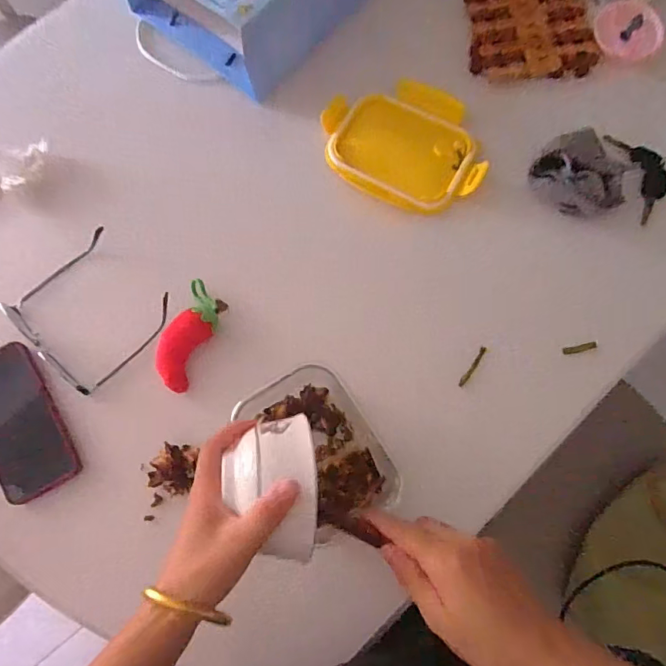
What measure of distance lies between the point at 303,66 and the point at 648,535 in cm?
83.4

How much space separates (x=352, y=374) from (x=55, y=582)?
1.256 feet

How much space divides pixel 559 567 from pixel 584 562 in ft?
0.130

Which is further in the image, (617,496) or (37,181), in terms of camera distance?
(617,496)

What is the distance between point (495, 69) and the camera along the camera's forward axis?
2.121ft

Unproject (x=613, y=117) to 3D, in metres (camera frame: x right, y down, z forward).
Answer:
(0.351, -0.262, 0.631)

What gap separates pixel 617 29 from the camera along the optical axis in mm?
662

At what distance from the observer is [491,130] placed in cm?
61.8

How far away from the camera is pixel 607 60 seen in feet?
2.146

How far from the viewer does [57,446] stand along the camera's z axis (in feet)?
1.628

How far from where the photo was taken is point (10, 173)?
59.9cm

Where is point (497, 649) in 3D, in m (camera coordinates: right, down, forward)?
(0.097, 0.188, 0.257)

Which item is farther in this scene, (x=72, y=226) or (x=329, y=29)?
(x=329, y=29)

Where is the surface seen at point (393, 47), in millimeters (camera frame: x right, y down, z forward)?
(81, -375, 687)

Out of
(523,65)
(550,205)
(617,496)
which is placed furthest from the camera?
(617,496)

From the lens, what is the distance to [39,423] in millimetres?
503

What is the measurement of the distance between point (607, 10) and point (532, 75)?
0.444 feet

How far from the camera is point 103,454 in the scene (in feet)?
1.633

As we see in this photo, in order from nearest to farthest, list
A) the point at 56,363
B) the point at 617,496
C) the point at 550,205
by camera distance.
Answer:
the point at 56,363 < the point at 550,205 < the point at 617,496

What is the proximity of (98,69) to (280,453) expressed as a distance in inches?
23.78

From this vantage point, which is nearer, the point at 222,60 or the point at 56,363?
the point at 56,363

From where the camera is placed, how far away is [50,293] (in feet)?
1.864

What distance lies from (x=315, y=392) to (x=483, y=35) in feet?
1.675
